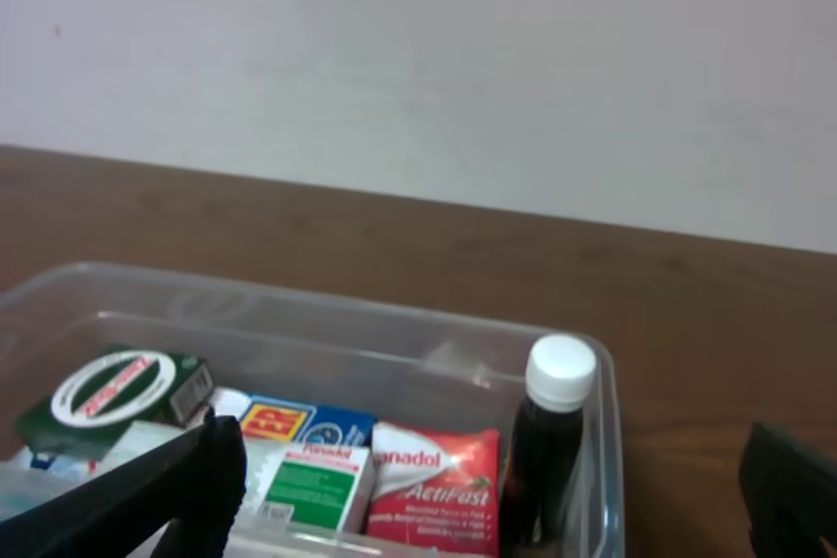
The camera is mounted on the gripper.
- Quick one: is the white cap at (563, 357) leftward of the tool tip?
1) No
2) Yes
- 1
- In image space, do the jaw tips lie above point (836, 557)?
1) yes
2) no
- 1
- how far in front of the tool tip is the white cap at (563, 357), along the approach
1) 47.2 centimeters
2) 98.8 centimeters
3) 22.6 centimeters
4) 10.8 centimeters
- 4
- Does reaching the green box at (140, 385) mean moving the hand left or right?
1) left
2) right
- 1
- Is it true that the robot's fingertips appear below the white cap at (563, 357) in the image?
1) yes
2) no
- 1
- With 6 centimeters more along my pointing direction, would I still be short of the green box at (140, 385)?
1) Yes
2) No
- 1
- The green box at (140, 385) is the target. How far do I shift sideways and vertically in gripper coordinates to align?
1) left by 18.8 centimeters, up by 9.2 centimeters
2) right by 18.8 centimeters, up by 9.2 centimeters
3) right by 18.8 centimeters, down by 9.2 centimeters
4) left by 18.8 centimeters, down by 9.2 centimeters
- 4
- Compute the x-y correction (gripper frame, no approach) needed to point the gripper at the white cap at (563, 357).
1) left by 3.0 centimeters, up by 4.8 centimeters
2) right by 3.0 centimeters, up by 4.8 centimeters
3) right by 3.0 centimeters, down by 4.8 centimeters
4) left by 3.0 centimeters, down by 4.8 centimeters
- 3
